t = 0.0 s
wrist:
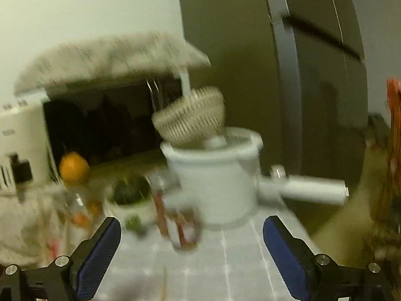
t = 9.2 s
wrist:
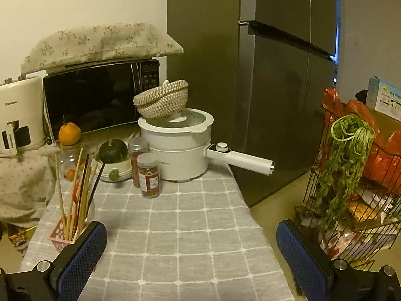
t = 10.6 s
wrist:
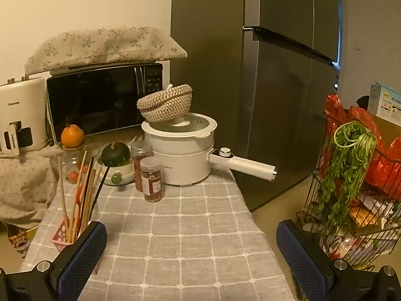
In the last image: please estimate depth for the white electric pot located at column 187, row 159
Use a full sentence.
The distance between the camera and the white electric pot located at column 187, row 159 comes out to 0.574 meters.
